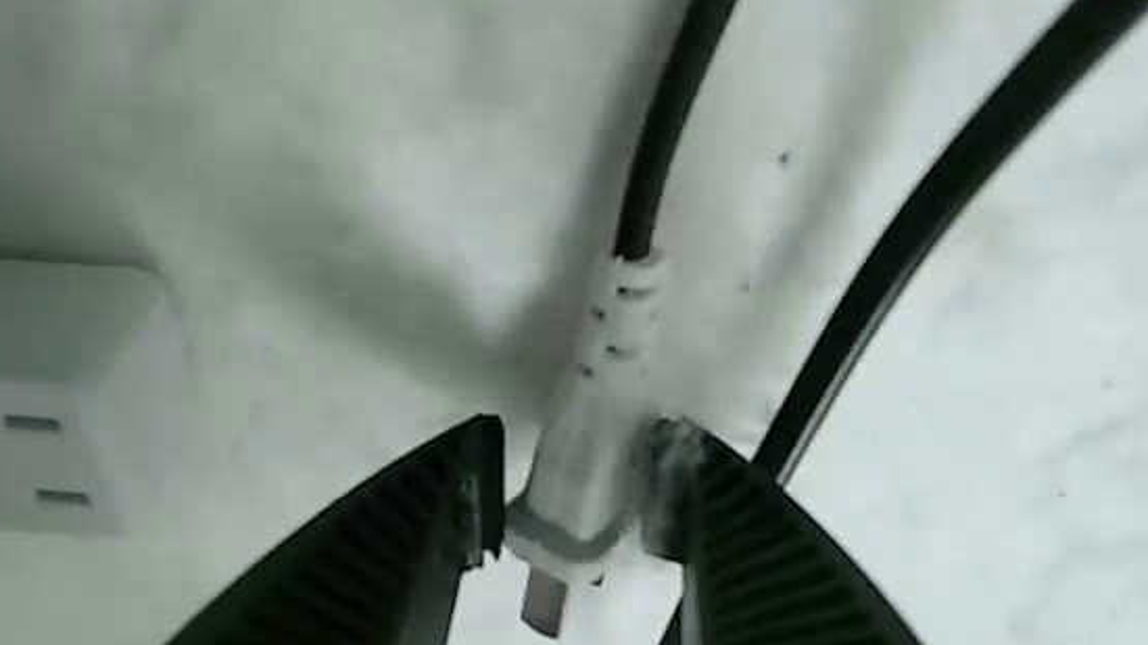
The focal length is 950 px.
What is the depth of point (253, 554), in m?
0.16
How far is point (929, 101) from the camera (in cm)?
10.3
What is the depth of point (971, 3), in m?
0.10
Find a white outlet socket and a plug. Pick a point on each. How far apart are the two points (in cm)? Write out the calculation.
White outlet socket: at (32, 376), depth ≈ 10.9 cm
Plug: at (575, 512), depth ≈ 12.4 cm
Gap in the image plane ≈ 6.6 cm
Depth gap = 12.4 - 10.9 = 1.5 cm
Straight-line distance = sqrt(gap in the image plane^2 + depth gap^2) = sqrt(6.6^2 + 1.5^2) = 6.8 cm
